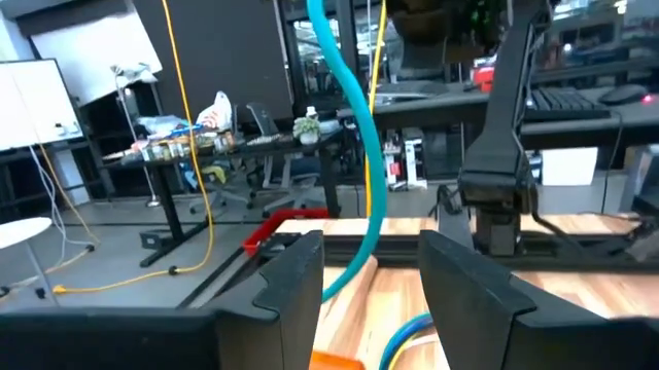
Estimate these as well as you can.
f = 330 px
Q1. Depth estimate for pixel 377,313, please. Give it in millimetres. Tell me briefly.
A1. From the viewpoint of this photo, pixel 377,313 is 405 millimetres away.

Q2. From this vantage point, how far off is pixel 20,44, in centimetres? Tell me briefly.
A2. The z-distance from the camera to pixel 20,44 is 384.6 centimetres.

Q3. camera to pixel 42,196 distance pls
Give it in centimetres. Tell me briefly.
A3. Looking through the camera, pixel 42,196 is about 367.4 centimetres away.

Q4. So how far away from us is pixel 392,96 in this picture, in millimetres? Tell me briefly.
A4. The camera sees pixel 392,96 at a depth of 875 millimetres.

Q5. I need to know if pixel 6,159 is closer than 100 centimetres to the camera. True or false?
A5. false

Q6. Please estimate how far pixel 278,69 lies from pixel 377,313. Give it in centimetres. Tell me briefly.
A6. Between pixel 278,69 and pixel 377,313, the distance is 323.2 centimetres.

